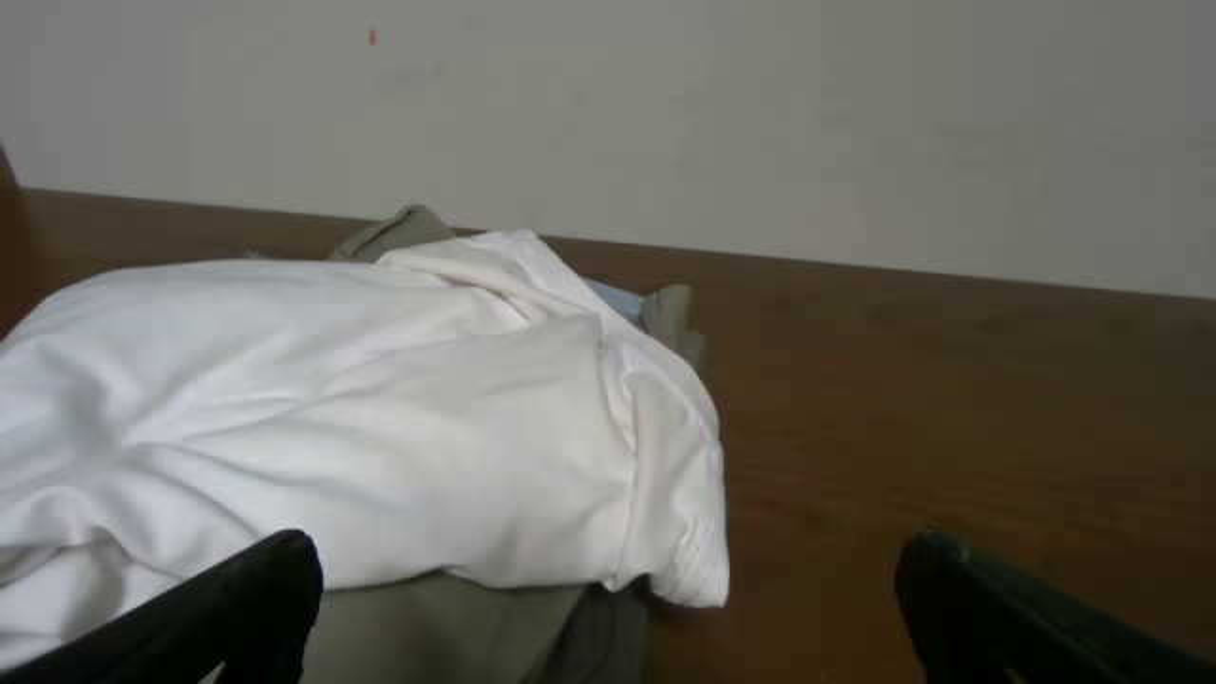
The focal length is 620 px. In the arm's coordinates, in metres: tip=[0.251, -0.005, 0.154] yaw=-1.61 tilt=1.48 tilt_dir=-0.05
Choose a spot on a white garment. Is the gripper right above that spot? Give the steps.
White garment: at (415, 407)
Where the gripper would land: below the image
Gap right in the image ≈ -0.061 m
Gap up in the image ≈ 0.107 m
Image right, in the arm's axes = (cos(yaw), sin(yaw)) = (cos(-1.61), sin(-1.61)) = (-0.039, -0.999)
Image up, in the arm's axes = (-sin(yaw), cos(yaw)) = (0.999, -0.039)
Move = gap right × image right + gap up × image up = -0.061 × (-0.039, -0.999) + 0.107 × (0.999, -0.039) = (0.109, 0.057) m
Target = tip + move = (0.251, -0.005) + (0.109, 0.057) = (0.360, 0.052) m
Distance to move = √(0.109² + 0.057²) = 0.123 m
Lined up (within 0.02 m)? 0.123 ≥ 0.02, so no
